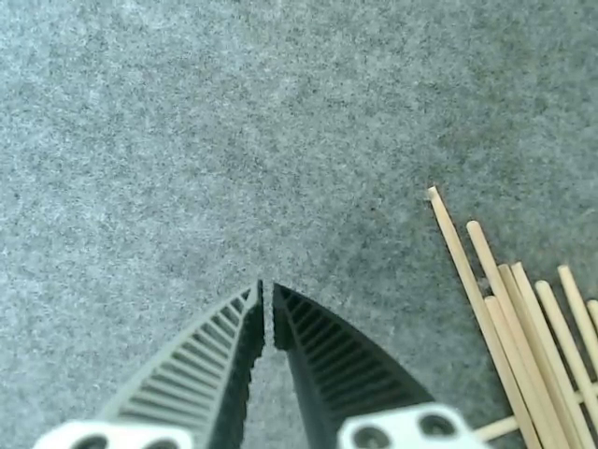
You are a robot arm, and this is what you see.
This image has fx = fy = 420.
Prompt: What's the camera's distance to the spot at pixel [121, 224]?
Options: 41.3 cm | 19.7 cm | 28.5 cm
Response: 19.7 cm

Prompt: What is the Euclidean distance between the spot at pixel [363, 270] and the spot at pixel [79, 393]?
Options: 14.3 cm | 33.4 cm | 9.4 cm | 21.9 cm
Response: 14.3 cm

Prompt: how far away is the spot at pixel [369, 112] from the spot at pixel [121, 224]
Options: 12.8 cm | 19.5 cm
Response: 12.8 cm

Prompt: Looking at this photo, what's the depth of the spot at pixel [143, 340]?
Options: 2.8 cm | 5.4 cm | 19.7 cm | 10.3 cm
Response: 19.7 cm

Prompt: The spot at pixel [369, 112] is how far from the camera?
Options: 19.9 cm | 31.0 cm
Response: 19.9 cm

